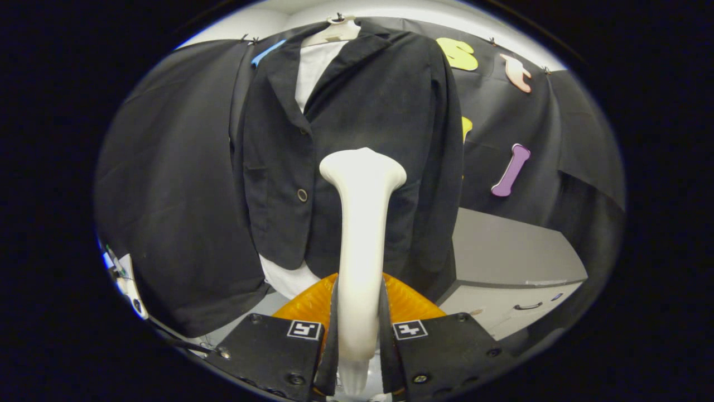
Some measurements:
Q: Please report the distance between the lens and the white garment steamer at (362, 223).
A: 5.3 inches
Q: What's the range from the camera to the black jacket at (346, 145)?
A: 9.8 inches
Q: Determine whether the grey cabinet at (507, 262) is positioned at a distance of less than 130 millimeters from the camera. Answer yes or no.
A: no
